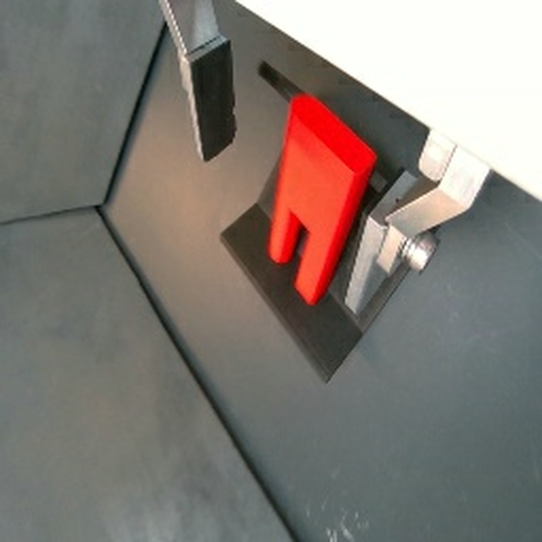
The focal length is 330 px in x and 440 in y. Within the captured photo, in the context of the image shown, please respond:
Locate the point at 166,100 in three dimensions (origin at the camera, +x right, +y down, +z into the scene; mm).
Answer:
(-101, -131, 336)

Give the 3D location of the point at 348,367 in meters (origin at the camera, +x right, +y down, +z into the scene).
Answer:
(0.065, 0.057, 0.259)

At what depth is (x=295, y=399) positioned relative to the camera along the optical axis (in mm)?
286

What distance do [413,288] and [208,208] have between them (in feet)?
0.622

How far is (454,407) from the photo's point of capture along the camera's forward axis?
223 millimetres

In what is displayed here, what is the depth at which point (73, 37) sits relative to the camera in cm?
32.0

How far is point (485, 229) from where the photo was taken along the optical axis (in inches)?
8.10

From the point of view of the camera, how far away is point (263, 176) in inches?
11.24

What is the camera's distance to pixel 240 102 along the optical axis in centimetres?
29.1

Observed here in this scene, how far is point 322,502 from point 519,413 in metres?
0.156

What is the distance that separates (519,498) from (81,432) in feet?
1.162

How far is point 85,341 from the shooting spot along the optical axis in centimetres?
34.6

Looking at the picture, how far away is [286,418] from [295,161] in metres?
0.175

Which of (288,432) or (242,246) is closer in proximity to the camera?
(242,246)

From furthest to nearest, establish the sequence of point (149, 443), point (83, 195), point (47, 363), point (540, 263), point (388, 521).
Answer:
point (83, 195)
point (47, 363)
point (149, 443)
point (388, 521)
point (540, 263)

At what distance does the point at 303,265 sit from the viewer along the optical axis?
0.233 metres

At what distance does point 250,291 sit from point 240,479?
130 millimetres

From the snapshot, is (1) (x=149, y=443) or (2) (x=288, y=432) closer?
(2) (x=288, y=432)

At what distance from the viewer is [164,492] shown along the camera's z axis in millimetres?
298

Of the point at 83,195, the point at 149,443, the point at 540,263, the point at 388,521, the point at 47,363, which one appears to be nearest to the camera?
the point at 540,263

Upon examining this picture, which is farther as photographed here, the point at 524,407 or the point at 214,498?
the point at 214,498

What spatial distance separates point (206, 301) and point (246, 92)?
152mm

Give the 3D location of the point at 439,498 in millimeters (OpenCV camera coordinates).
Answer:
(124, 121, 232)
